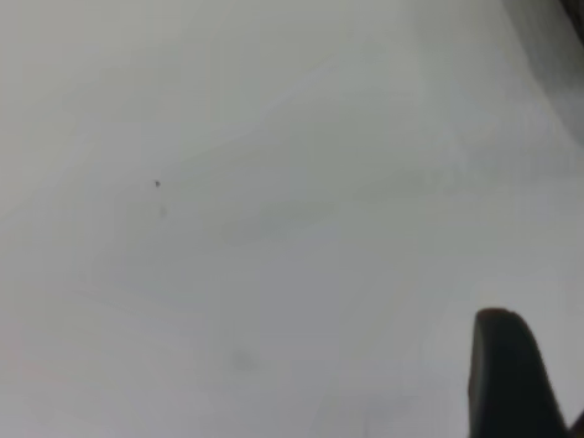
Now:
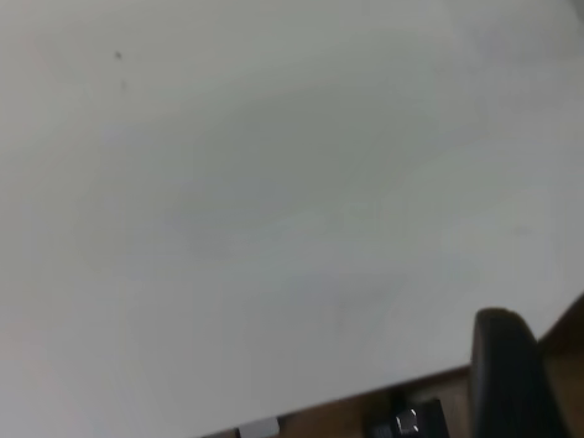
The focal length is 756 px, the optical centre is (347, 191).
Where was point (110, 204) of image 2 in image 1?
[149, 325]
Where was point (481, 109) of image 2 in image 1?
[489, 227]
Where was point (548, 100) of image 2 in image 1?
[551, 218]
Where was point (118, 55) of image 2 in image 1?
[155, 183]
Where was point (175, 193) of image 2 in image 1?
[208, 313]
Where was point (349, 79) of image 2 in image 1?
[366, 201]
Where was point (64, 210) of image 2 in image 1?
[107, 331]
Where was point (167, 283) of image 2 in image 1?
[202, 400]
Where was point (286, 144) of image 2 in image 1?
[309, 263]
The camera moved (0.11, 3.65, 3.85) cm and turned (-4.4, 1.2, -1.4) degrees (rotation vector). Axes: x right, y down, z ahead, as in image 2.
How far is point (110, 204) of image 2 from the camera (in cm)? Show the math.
Match in image 1: (149, 325)
Lens distortion: small
With the camera's turn undone = (149, 325) rotated by (4.4, -1.2, 1.4) degrees = (132, 261)
Parallax in y = 261 - 204 = 57 px
Pixels from centre = 261 - 191 = 70 px
Depth = (focal length * move down - pixels from centre * move ahead) / parallax = (756 * 3.65 - 70 * 3.85) / 57 = (2759.4 - 269.5) / 57 = 2489.9 / 57 = 43.7 cm
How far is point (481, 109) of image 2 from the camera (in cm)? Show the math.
Match in image 1: (489, 227)
Lens distortion: small
With the camera's turn undone = (489, 227) rotated by (4.4, -1.2, 1.4) degrees = (472, 172)
Parallax in y = 172 - 109 = 63 px
Pixels from centre = 172 - 191 = -19 px
Depth = (focal length * move down - pixels from centre * move ahead) / parallax = (756 * 3.65 - (-19) * 3.85) / 63 = (2759.4 - (-73.15)) / 63 = 2832.55 / 63 = 45.0 cm
